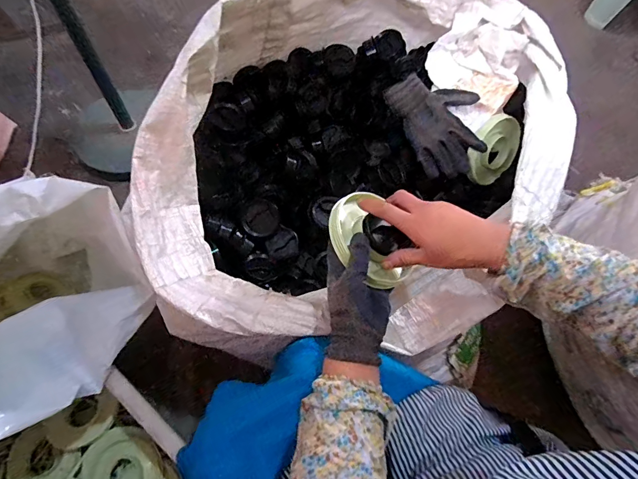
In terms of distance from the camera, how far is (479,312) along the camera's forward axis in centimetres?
50.8

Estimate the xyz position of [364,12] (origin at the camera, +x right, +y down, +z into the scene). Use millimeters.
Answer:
(92, -457, 779)

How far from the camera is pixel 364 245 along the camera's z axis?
17.47 inches

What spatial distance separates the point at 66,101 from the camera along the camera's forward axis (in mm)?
1206

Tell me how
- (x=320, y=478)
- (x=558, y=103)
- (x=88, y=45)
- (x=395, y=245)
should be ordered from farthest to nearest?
(x=88, y=45), (x=558, y=103), (x=395, y=245), (x=320, y=478)

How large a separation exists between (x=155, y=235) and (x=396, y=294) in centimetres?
35.6

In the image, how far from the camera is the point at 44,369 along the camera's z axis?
59.5 cm

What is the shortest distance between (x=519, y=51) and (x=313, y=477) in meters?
0.761

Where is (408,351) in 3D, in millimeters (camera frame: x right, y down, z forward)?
(115, 144, 496)

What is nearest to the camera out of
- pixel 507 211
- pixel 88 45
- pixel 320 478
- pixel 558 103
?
pixel 320 478

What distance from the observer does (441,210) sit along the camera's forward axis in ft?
1.449

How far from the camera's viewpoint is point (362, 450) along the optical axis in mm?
363

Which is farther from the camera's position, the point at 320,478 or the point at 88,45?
the point at 88,45

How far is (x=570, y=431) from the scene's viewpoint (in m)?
0.853

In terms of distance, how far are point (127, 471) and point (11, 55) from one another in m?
1.461

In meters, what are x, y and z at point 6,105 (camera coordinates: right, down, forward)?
(-1.133, -0.486, 1.400)

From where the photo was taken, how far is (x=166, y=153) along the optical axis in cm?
53.6

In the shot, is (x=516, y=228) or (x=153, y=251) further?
(x=153, y=251)

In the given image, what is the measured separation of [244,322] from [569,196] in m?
1.048

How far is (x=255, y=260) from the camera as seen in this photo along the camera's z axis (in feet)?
2.265

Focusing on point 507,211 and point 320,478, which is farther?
point 507,211

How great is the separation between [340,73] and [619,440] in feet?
2.763

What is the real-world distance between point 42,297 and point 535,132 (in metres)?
1.097
